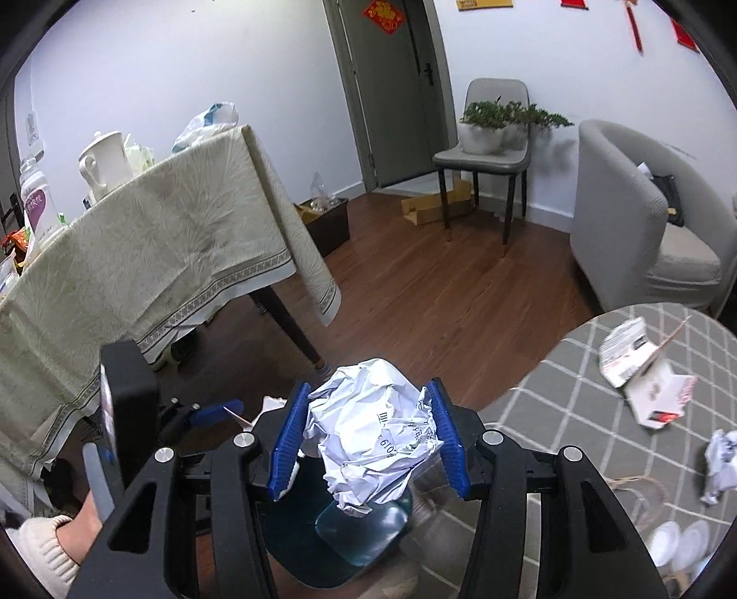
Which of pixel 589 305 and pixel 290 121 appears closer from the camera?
pixel 589 305

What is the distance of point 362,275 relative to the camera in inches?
50.28

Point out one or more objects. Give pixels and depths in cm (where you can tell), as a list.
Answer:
- crumpled white paper ball (368, 437): 9.0 cm
- grey armchair (645, 221)
- dark bin (341, 543)
- cream cloth (137, 257): 33.0 cm
- torn carton (645, 373)
- plant (491, 115): 86.0 cm

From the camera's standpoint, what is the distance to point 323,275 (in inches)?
21.90

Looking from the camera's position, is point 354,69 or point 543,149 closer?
point 543,149

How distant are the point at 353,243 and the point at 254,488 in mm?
1542

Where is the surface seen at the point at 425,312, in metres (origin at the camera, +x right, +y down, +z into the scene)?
(0.212, 0.004, 1.021)

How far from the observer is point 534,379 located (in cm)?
17.4

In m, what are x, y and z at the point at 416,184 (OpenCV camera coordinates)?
(0.404, -1.051, 2.175)

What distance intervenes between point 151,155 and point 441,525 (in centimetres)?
84.4

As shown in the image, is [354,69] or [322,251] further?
[354,69]

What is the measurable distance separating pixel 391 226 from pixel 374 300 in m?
0.679

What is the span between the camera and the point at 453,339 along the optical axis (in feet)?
2.937

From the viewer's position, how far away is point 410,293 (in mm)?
1115

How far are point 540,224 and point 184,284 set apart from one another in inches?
66.21

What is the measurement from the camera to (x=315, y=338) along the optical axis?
3.374ft

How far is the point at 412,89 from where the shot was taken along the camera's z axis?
187.3 cm

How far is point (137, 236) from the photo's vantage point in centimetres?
31.8
